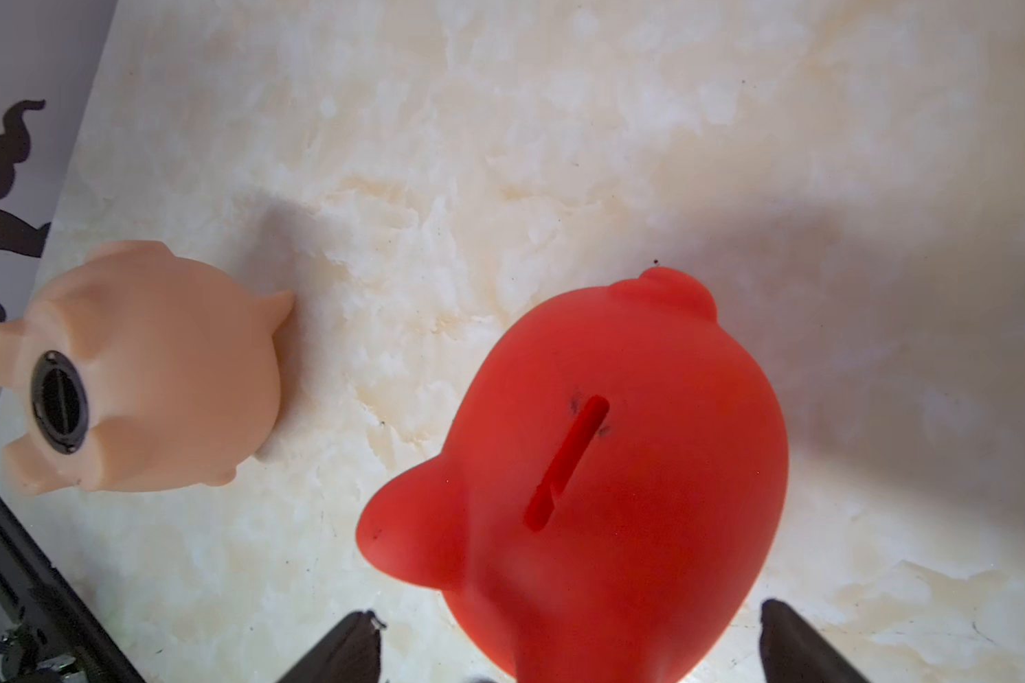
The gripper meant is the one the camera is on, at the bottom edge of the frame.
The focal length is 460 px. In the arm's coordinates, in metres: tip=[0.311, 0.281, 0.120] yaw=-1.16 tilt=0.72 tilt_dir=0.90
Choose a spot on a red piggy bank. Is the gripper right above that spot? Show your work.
Red piggy bank: pixel (609, 489)
Going straight down, the gripper lands at: (667, 543)
Offset right in the picture ≈ 0.008 m, after correcting for the viewing angle (in raw pixels, the point is left of the landing spot)
Offset up in the picture ≈ 0.027 m
Picture right, in the arm's axes = (cos(yaw), sin(yaw)) = (cos(-1.16), sin(-1.16)) = (0.399, -0.917)
Picture up, in the arm's axes = (-sin(yaw), cos(yaw)) = (0.917, 0.399)
Move = offset right × picture right + offset up × picture up = 0.008 × (0.399, -0.917) + 0.027 × (0.917, 0.399) = (0.028, 0.003) m
Target = tip + move = (0.311, 0.281) + (0.028, 0.003) = (0.339, 0.284) m
Length of the move = √(0.028² + 0.003²) = 0.028 m
Lined up (within 0.02 m)? 0.028 ≥ 0.02, so no
